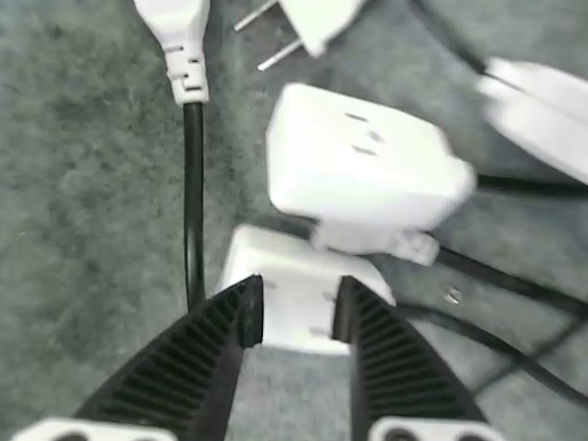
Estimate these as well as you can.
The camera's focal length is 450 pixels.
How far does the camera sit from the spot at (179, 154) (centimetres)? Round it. About 15 cm
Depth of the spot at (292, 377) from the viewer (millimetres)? About 173 mm
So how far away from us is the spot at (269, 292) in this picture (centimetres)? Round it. About 14 cm
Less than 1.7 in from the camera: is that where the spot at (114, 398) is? No
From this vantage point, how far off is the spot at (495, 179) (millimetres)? About 154 mm
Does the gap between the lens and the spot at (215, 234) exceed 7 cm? Yes
